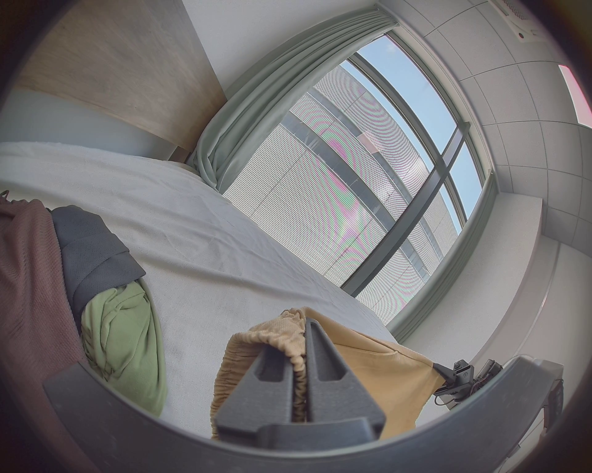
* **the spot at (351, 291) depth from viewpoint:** 131.5 cm.
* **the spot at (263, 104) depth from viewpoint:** 76.6 cm.
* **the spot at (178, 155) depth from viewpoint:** 75.2 cm.
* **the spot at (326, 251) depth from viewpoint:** 126.0 cm.
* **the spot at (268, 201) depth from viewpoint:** 107.6 cm.
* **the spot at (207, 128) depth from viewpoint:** 70.7 cm.
